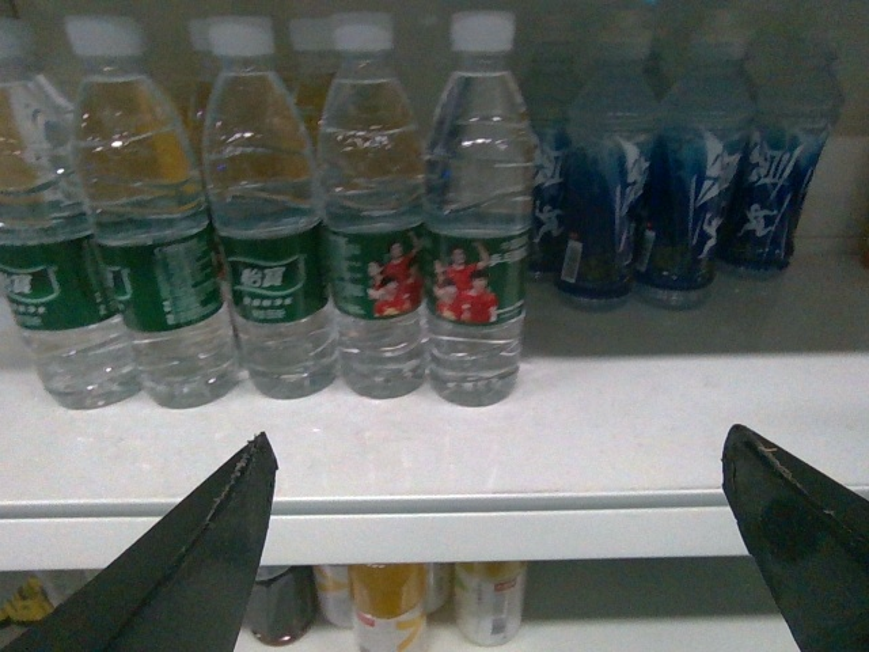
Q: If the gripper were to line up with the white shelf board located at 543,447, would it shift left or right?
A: Right
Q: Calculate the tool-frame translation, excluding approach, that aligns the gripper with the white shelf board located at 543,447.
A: Right by 4.8 cm, down by 14.9 cm
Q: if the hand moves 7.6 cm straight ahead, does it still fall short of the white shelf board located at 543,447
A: Yes
